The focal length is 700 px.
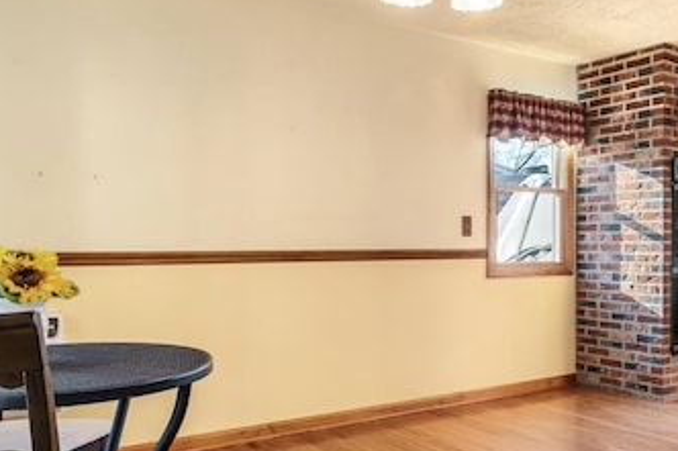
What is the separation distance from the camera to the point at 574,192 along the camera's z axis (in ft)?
16.6

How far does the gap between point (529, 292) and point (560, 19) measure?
185 centimetres

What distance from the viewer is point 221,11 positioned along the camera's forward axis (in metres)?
3.73

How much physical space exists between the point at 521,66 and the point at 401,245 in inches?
63.9

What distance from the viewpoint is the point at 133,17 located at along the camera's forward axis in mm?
3513

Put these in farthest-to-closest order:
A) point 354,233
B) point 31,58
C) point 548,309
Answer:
point 548,309
point 354,233
point 31,58

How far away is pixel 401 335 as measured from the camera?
427cm

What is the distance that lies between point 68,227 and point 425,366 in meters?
2.23

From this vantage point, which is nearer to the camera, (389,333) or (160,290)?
(160,290)

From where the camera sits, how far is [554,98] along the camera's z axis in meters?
4.92

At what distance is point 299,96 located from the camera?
3.94m

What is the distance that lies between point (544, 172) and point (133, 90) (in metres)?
2.91

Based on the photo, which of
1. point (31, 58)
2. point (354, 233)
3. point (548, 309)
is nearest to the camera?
point (31, 58)

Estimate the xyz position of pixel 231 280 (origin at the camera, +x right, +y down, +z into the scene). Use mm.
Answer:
(-549, 291, 3720)

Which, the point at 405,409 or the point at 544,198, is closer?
the point at 405,409

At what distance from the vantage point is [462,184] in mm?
4532

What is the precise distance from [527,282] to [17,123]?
3266mm

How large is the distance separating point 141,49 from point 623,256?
3354mm

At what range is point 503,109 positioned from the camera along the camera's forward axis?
4.58 m

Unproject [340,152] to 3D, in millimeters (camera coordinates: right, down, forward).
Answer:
(18, -422, 4072)

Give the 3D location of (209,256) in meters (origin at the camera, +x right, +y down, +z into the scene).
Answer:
(-0.65, 0.16, 3.65)

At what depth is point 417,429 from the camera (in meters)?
3.90

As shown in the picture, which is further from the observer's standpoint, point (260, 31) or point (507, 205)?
point (507, 205)
